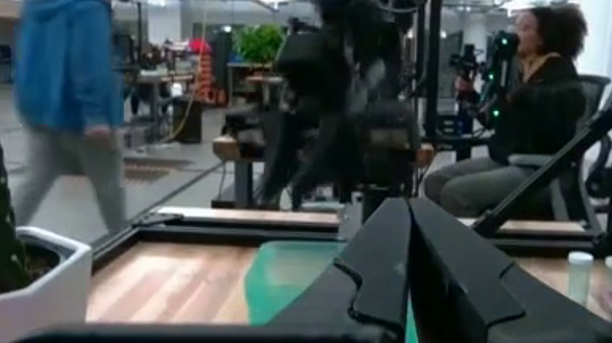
The table at (183, 286) from the surface at (126, 26), distance? ~502.4 cm.
How far back is the table at (183, 286) relative to the surface at (323, 131), as seen by the camera? ~22.6 cm.
Range to the surface at (488, 272)? ~7.1 cm.
